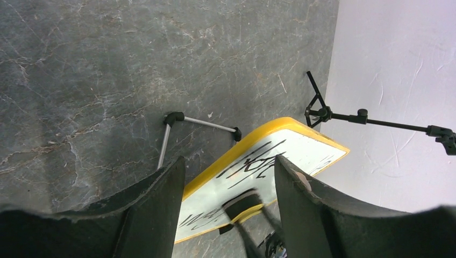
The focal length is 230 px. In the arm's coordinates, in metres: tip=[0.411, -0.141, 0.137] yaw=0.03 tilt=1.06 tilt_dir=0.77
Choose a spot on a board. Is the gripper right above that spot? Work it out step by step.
Board: at (241, 171)
Going straight down, the gripper lands at: (228, 158)
Gap right in the picture ≈ 0.015 m
Gap up in the picture ≈ -0.014 m
Picture right, in the arm's axes = (cos(yaw), sin(yaw)) = (cos(0.03), sin(0.03)) = (1.000, 0.030)
Picture up, in the arm's axes = (-sin(yaw), cos(yaw)) = (-0.030, 1.000)
Move = gap right × picture right + gap up × picture up = 0.015 × (1.000, 0.030) + (-0.014) × (-0.030, 1.000) = (0.015, -0.014) m
Goal = tip + move = (0.411, -0.141) + (0.015, -0.014) = (0.426, -0.155) m
Length of the move = √(0.015² + (-0.014)²) = 0.021 m
Lined up (within 0.02 m)? 0.021 ≥ 0.02, so no
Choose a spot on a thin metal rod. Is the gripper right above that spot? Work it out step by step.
Thin metal rod: at (189, 119)
Going straight down, the gripper lands at: (228, 158)
Gap right in the picture ≈ 0.084 m (measured parallel to the ground, though from here the point appears left of the landing spot)
Gap up in the picture ≈ -0.005 m (measured parallel to the ground, though from here the point appears above the landing spot)
Picture right, in the arm's axes = (cos(yaw), sin(yaw)) = (cos(0.03), sin(0.03)) = (1.000, 0.030)
Picture up, in the arm's axes = (-sin(yaw), cos(yaw)) = (-0.030, 1.000)
Move = gap right × picture right + gap up × picture up = 0.084 × (1.000, 0.030) + (-0.005) × (-0.030, 1.000) = (0.084, -0.002) m
Goal = tip + move = (0.411, -0.141) + (0.084, -0.002) = (0.495, -0.143) m
Length of the move = √(0.084² + (-0.002)²) = 0.084 m
Lined up (within 0.02 m)? 0.084 ≥ 0.02, so no
